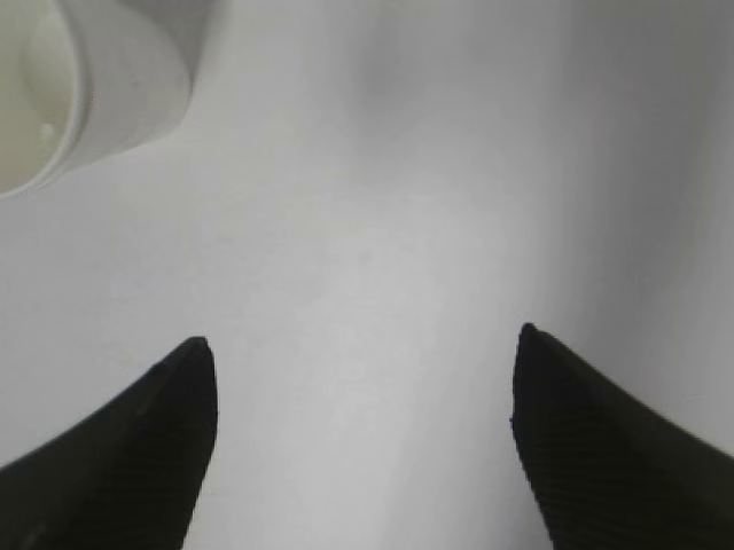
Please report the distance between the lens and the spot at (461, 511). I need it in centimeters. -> 27.0
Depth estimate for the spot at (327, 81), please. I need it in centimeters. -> 22.7
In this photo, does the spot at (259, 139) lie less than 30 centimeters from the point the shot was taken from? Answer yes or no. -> Yes
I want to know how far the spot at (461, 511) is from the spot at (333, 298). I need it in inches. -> 4.7
